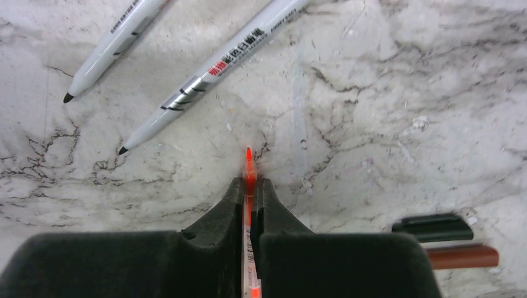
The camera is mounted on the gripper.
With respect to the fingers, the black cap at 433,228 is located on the right.
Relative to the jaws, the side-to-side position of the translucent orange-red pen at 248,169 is 2 mm to the left.
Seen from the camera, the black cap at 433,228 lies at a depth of 153 mm.
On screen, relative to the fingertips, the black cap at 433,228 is lower.
